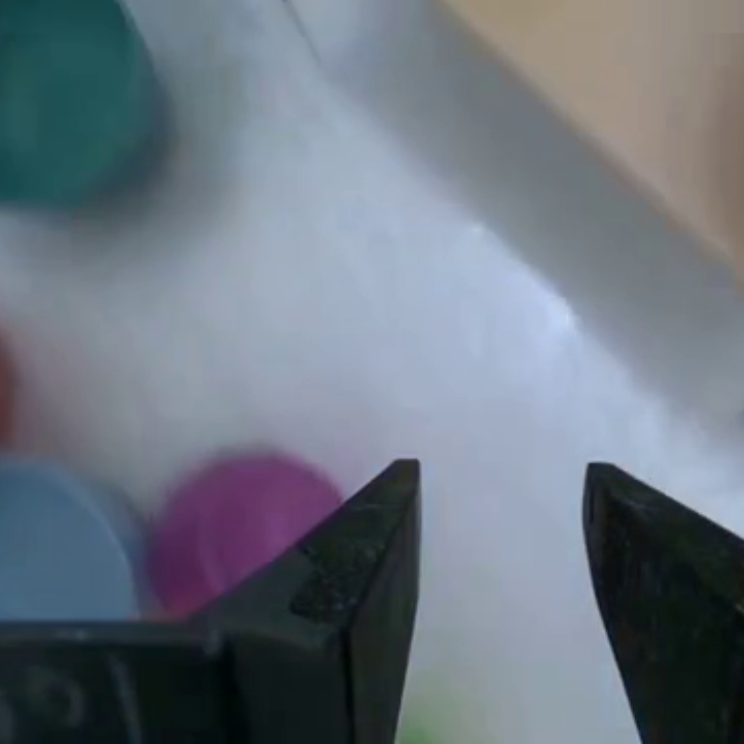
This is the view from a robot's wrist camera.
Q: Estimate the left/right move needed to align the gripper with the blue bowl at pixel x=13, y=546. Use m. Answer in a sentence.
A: The lateral move that lines the hand up with the blue bowl at pixel x=13, y=546 is 0.27m to the left.
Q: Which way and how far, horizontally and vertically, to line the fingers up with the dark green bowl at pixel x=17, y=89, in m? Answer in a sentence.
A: The end effector points straight at the dark green bowl at pixel x=17, y=89 after shifting 0.27m to the left and 0.08m up.
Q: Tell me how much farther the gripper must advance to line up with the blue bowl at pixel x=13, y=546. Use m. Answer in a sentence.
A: The remaining forward travel before the fingers are even with the blue bowl at pixel x=13, y=546 is 0.24m.
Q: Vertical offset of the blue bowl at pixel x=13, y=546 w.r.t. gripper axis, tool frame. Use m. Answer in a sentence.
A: The gripper-frame vertical offset from the gripper line to the blue bowl at pixel x=13, y=546 comes out to 0.18m down.
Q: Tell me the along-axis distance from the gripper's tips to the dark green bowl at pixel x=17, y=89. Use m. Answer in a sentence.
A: Counting only the direction the gripper points, the dark green bowl at pixel x=17, y=89 is ahead of the jaw tips by 0.34m.
